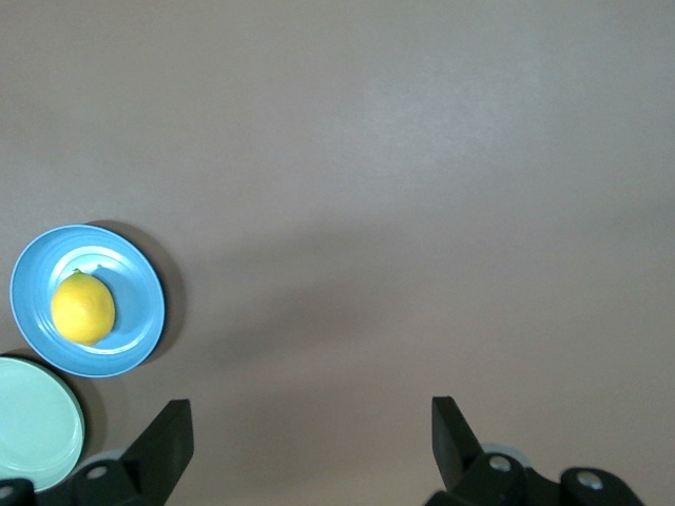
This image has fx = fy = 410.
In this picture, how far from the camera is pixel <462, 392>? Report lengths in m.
0.522 m
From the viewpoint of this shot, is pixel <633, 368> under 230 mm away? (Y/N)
N
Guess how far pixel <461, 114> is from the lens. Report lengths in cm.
46.2 cm
